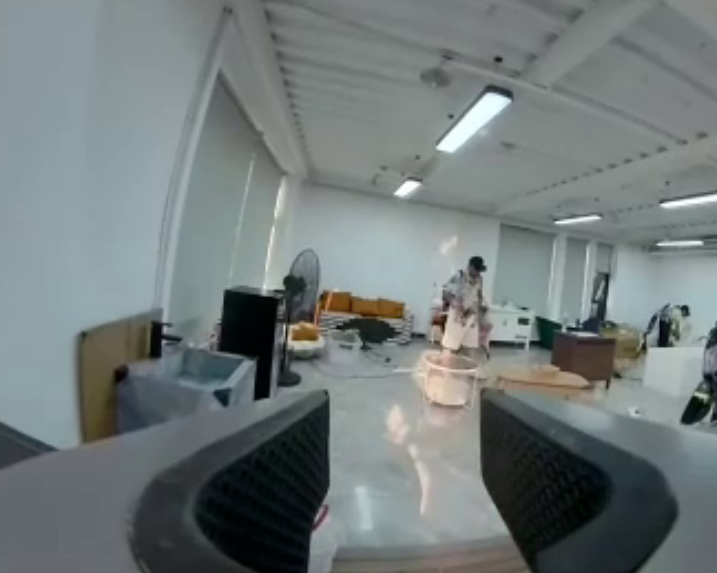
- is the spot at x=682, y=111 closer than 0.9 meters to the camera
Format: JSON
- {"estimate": false}
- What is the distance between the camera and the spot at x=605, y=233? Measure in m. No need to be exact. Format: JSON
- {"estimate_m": 5.1}
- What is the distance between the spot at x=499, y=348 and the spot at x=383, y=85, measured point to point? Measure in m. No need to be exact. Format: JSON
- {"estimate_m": 5.3}
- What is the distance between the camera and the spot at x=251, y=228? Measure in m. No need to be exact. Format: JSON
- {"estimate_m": 4.1}
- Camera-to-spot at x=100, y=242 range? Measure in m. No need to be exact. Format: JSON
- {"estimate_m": 1.1}
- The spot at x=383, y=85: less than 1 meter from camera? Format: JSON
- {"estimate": false}
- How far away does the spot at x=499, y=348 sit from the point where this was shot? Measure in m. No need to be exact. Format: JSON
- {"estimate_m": 6.2}
